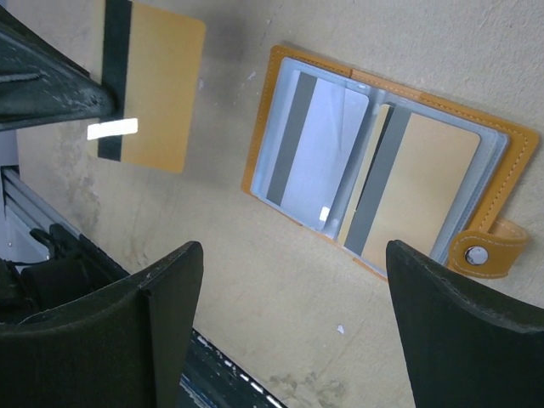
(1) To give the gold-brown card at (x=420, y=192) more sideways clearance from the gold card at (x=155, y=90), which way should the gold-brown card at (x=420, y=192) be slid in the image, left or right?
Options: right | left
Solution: right
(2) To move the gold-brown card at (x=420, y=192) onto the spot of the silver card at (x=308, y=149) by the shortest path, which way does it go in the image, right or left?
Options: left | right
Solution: left
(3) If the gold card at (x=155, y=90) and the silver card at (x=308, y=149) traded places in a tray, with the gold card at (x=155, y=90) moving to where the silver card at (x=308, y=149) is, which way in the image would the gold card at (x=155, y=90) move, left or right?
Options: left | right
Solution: right
